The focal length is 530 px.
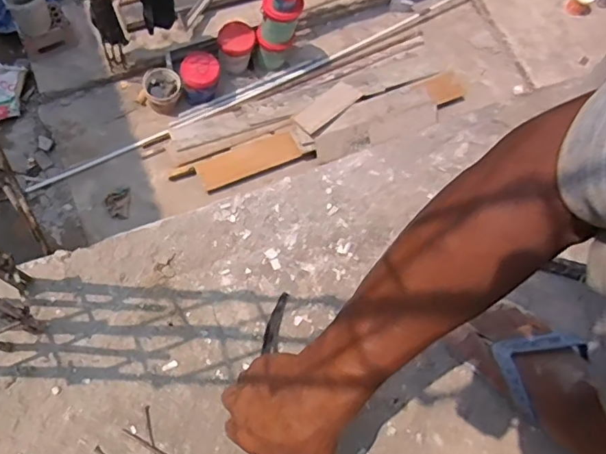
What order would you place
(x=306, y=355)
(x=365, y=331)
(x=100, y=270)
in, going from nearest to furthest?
(x=365, y=331) < (x=306, y=355) < (x=100, y=270)

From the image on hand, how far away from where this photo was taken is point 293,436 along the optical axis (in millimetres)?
388

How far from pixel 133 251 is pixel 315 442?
317 millimetres

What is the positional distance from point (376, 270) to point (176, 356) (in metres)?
0.306

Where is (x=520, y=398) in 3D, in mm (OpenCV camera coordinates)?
(219, 179, 599)

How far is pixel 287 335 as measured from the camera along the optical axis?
60.0 centimetres

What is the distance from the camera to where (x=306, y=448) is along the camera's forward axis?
15.43 inches

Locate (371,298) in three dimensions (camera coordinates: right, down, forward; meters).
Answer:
(0.042, 0.046, 0.349)

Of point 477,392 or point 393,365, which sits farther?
point 477,392

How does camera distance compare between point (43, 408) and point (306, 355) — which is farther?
point (43, 408)

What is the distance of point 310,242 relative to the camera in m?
0.643

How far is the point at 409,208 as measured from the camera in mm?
683

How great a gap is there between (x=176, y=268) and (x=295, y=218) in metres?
0.156

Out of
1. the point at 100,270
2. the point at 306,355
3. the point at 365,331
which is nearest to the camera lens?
the point at 365,331

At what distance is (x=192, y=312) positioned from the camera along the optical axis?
58.6 centimetres

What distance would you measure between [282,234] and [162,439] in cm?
26.8

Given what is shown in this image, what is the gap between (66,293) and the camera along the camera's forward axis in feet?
1.823

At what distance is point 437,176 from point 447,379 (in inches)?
9.72

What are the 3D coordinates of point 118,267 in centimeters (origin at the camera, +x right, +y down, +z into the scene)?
(-21.3, 4.7, 58.1)

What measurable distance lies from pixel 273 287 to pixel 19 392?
0.304 m

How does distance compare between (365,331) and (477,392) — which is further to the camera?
(477,392)

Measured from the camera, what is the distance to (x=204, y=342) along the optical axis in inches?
22.68

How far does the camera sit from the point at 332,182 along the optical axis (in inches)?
26.56
